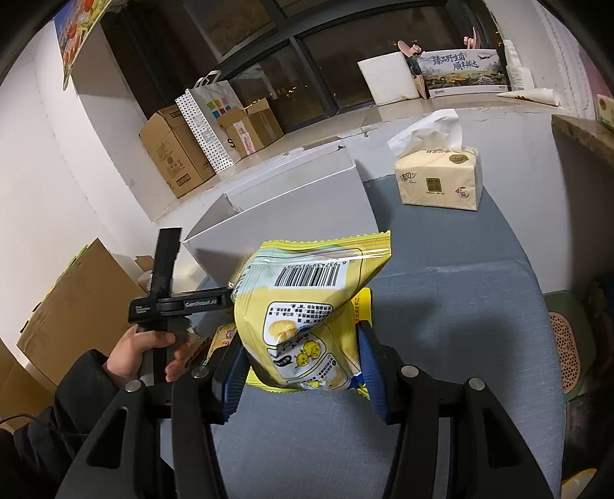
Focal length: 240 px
Question: Which object lies further away from the lens, pixel (x=411, y=209) or pixel (x=426, y=149)? Reply in plain English.
Answer: Of the two, pixel (x=411, y=209) and pixel (x=426, y=149), the farther is pixel (x=411, y=209).

Question: What's the distance to pixel (x=309, y=224) from the camera position? Reply in plain English.
Answer: By my estimate, pixel (x=309, y=224) is 0.309 m from the camera.

Question: quick q: pixel (x=496, y=199) farther from cam than pixel (x=127, y=131)? Reply YES or NO.
Answer: NO

Question: Distance of pixel (x=427, y=321) from camera < 0.3 m? Reply YES or NO.
Answer: YES

Question: Could you estimate how far pixel (x=458, y=365) is from the camera? Reply in plain English.
Answer: Seen from the camera, pixel (x=458, y=365) lies at a depth of 0.156 m.

Question: How long would a straight line from pixel (x=309, y=224) to pixel (x=427, y=321) be? Reply in plain English.
Answer: Taking depth into account, pixel (x=309, y=224) and pixel (x=427, y=321) are 0.189 m apart.

